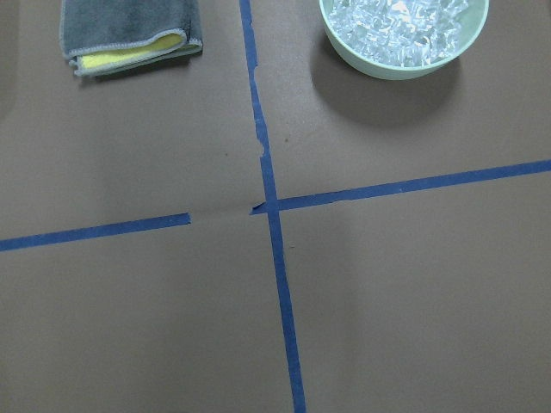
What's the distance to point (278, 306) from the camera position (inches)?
13.0 inches
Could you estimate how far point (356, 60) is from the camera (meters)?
0.313 meters
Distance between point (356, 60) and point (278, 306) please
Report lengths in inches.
8.2 inches
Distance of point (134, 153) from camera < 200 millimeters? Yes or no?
No
